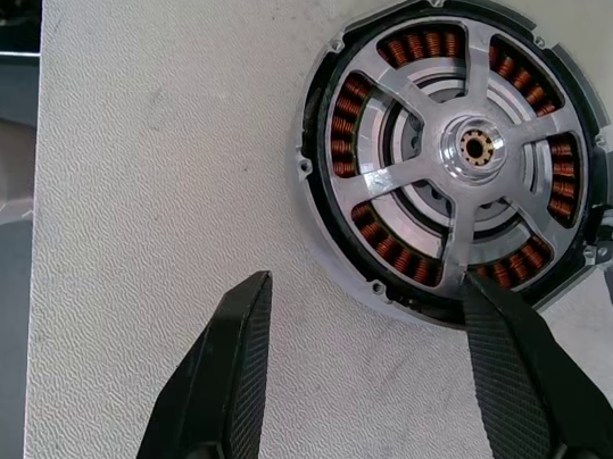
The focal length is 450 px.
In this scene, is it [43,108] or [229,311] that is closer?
[229,311]

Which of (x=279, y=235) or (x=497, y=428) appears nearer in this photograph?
(x=497, y=428)

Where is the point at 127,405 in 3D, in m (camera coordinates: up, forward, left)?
(-0.041, 0.107, 0.042)

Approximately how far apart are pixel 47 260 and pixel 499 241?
108mm

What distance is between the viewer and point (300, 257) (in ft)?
0.388

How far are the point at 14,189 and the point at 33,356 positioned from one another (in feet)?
0.885

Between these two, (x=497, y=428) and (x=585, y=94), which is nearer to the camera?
(x=497, y=428)

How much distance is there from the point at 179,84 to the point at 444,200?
7.7 centimetres

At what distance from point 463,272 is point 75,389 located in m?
0.093

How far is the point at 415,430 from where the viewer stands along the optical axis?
4.63 inches

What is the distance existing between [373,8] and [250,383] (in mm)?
119

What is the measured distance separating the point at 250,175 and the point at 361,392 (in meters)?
0.064

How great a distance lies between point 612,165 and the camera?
105 millimetres

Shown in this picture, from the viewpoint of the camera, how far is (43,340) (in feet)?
0.348

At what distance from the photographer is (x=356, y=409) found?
0.116 m

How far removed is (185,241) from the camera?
0.115 metres

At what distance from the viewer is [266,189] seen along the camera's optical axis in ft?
0.394

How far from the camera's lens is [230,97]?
0.407ft

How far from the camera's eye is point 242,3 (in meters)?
0.131

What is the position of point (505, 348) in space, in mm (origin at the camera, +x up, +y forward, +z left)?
(-19, 73, -33)

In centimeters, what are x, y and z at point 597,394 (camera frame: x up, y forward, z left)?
(-2.3, 6.2, -4.1)
